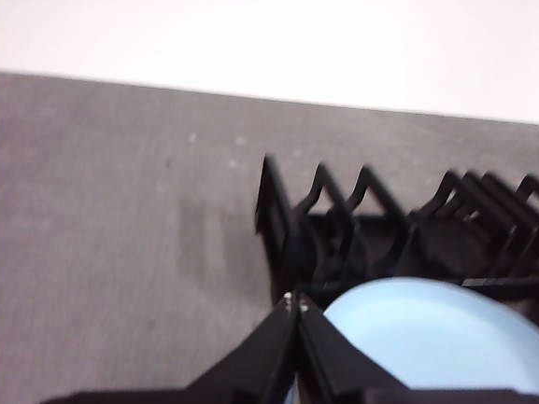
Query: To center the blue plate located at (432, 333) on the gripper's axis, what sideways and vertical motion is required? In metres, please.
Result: The sideways and vertical offset from the gripper's axis to the blue plate located at (432, 333) is 0.111m to the right and 0.133m down.
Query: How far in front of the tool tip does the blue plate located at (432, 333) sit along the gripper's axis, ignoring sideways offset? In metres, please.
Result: The blue plate located at (432, 333) lies ahead of the gripper tips, along the gripper axis, by 0.176m.
